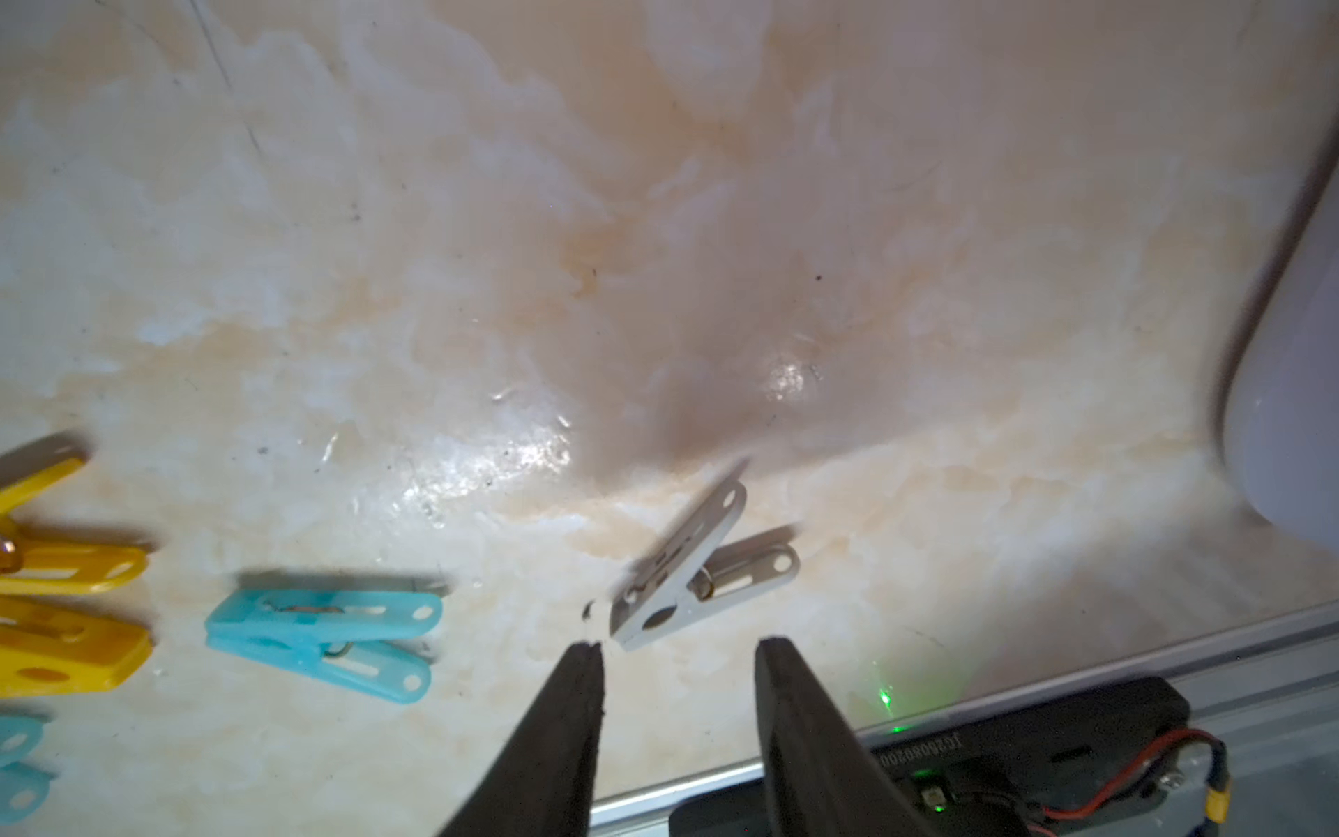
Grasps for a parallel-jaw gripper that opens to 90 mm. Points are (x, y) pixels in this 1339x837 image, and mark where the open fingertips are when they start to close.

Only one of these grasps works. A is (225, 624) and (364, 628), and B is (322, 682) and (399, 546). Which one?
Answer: B

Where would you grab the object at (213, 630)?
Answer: [[331, 563], [358, 697]]

